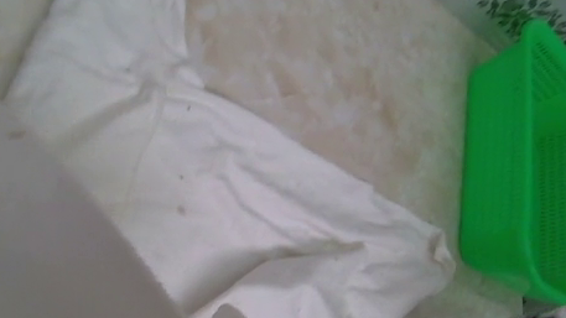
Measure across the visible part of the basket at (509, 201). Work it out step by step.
True size ≈ 36.1 cm
Edges: (530, 21), (536, 298)
Size in pixels = √((536 − 530)² + (298 − 21)²) = 277 px
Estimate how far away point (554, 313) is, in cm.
43.4
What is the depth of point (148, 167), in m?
0.369
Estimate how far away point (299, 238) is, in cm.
45.4
